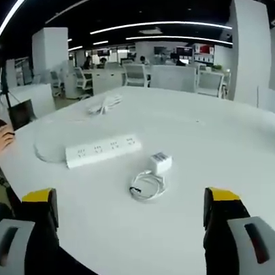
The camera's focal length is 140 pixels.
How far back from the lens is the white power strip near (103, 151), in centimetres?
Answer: 35.8 centimetres
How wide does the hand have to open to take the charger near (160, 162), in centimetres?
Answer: 5.5 centimetres
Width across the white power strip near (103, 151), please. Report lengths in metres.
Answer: 0.058 metres
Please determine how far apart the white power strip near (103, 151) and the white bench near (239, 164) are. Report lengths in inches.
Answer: 14.9 inches
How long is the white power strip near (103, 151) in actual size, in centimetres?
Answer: 20.4 centimetres
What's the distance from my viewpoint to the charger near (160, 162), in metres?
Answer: 0.300 metres
